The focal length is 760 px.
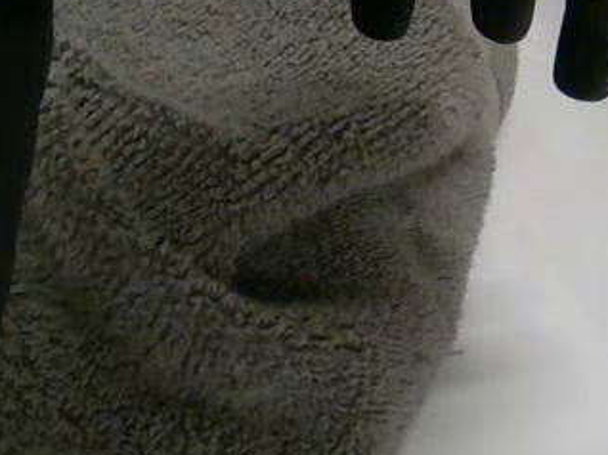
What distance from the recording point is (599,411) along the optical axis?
25.7 centimetres

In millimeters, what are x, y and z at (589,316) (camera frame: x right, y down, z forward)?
(116, 36, 297)

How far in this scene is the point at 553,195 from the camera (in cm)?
35.5

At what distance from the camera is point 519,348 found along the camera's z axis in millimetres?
257

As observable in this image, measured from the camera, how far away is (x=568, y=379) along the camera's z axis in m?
0.260

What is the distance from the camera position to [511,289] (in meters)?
0.281

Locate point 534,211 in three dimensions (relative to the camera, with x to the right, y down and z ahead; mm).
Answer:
(103, -7, 333)

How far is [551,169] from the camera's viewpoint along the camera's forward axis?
14.75 inches

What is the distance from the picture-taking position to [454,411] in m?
0.220

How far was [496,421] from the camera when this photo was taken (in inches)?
8.91
